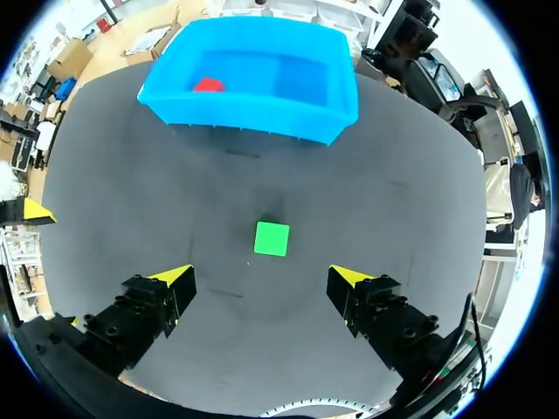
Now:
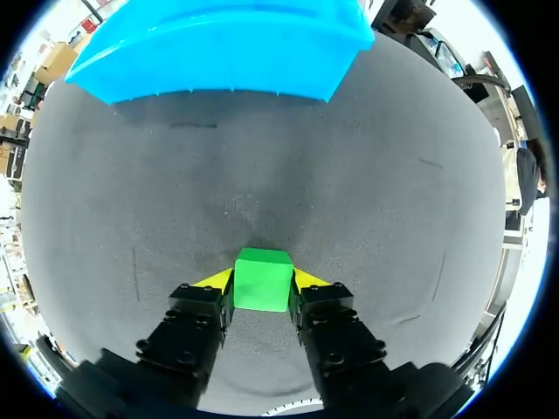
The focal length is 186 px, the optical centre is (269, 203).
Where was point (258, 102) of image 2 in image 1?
[285, 143]
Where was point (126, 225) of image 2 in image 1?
[183, 218]
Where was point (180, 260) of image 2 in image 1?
[227, 243]
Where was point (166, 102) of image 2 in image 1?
[219, 132]
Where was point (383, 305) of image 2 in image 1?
hidden
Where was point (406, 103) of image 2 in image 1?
[386, 143]
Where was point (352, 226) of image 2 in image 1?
[339, 225]
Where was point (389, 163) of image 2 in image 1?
[366, 187]
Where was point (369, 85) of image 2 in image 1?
[359, 131]
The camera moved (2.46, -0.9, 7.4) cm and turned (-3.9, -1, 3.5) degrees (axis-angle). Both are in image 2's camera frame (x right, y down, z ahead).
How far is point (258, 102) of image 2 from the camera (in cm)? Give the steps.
In image 1: (285, 143)
Lens distortion: too large to triangulate
Estimated depth ≈ 11.7 cm
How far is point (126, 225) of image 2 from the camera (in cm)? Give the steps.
In image 1: (183, 218)
Lens distortion: too large to triangulate
Estimated depth ≈ 11.5 cm
